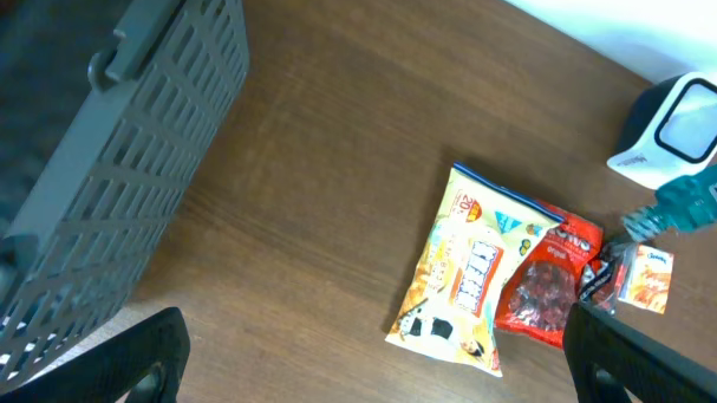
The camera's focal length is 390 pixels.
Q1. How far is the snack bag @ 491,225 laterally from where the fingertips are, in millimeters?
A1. Right 126 millimeters.

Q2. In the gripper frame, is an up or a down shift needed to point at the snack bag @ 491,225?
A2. Down.

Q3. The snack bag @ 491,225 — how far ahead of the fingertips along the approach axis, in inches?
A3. 11.9 inches.

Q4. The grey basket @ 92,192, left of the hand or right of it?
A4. Left.

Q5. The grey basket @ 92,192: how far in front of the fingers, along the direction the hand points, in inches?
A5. 5.1 inches.

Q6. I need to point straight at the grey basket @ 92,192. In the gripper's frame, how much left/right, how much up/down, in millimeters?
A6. Left 168 millimeters and down 26 millimeters.

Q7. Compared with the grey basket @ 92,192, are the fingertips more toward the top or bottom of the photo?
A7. Bottom.

